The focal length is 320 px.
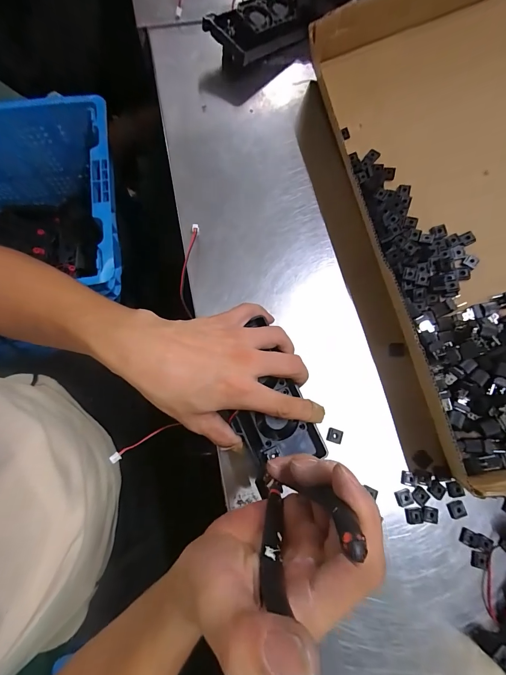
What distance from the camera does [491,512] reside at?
30.0 cm

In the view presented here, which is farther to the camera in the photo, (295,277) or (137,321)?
(295,277)

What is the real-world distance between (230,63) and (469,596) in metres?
0.645

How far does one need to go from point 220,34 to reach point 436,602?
65.0cm

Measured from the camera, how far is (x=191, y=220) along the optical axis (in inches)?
14.33

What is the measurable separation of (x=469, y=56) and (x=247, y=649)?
0.555m

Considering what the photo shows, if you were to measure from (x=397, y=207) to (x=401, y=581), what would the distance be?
0.367 metres

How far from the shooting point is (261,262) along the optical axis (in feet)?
1.171

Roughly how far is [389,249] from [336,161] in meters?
0.182

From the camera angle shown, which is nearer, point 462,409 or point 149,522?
point 462,409

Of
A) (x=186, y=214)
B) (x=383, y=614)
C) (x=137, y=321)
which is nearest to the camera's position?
(x=137, y=321)

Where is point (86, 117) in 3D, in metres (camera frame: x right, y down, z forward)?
(-0.343, -0.451, 0.656)

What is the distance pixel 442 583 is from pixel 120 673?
265 millimetres

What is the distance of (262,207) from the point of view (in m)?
0.371

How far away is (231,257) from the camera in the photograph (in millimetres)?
359

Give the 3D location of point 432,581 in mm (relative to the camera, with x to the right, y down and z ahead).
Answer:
(159, 216, 282)

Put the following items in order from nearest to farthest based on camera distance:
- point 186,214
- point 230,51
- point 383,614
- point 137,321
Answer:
point 137,321, point 383,614, point 186,214, point 230,51

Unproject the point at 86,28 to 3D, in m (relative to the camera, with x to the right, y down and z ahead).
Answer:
(-0.399, -0.741, 0.766)

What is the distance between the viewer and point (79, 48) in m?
0.808

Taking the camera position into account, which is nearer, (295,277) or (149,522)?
(295,277)

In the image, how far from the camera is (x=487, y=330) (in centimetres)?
29.7

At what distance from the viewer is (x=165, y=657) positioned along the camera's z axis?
0.189m

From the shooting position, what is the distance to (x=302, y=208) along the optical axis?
377 millimetres
